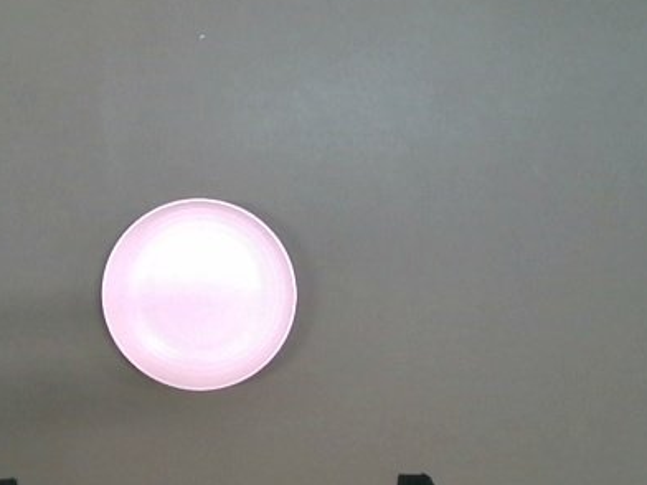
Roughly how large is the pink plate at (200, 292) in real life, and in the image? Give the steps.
True size ≈ 19.7 cm
Edges: (101, 294), (296, 294)
Size in pixels = 296 - 101 = 195 px
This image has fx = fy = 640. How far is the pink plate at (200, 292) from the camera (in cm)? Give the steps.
Depth = focal length × true size / size in pixels = 640 × 19.7 / 195 = 64.7 cm
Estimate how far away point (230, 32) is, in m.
0.641
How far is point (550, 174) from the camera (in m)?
0.660
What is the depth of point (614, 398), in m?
0.687
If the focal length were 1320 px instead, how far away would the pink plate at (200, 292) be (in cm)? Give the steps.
Depth = focal length × true size / size in pixels = 1320 × 19.7 / 195 = 133.4 cm
